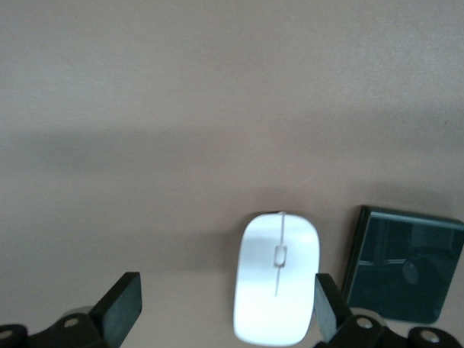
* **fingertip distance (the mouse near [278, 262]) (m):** 0.064
